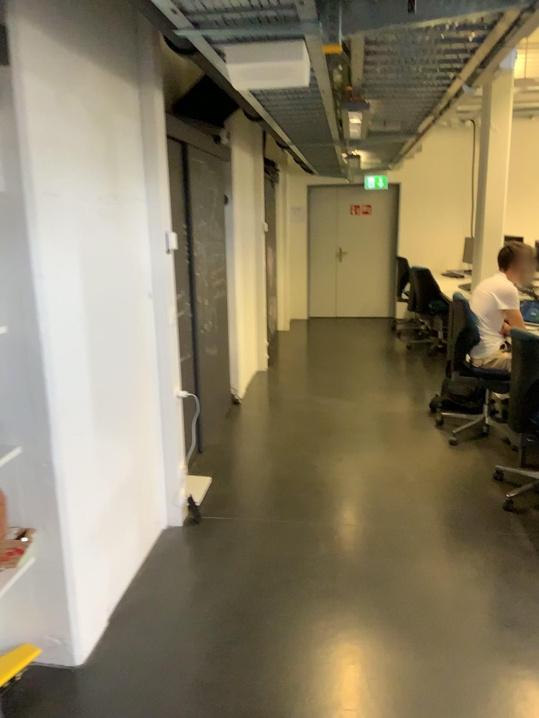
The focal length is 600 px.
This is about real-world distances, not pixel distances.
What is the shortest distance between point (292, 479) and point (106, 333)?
1743mm

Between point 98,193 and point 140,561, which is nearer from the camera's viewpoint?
point 98,193

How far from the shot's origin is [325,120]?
3.30m

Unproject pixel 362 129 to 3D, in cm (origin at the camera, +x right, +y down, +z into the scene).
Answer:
(60, -143, 385)

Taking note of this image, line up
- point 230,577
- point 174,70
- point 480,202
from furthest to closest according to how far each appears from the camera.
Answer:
point 480,202 → point 174,70 → point 230,577

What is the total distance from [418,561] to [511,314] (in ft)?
6.46

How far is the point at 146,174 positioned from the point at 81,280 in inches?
33.7

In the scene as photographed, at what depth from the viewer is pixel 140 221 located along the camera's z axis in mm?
2734

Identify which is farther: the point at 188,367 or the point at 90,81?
the point at 188,367

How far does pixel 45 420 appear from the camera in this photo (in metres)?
1.98

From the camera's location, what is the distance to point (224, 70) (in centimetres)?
199

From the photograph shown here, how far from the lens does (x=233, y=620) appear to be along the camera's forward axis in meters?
2.40

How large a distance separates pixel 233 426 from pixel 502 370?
1.98 m

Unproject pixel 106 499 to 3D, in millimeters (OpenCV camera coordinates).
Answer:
(-645, 592, 2391)

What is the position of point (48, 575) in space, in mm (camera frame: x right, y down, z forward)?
(-785, 798, 2133)

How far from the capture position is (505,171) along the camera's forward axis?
14.9 ft

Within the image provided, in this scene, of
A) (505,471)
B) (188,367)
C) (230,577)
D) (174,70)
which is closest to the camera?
(230,577)

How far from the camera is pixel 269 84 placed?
7.29 ft

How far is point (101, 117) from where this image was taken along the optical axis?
2277 millimetres

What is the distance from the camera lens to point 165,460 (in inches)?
116

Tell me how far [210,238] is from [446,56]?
7.06 feet

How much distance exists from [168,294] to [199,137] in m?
1.38

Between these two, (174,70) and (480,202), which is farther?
(480,202)
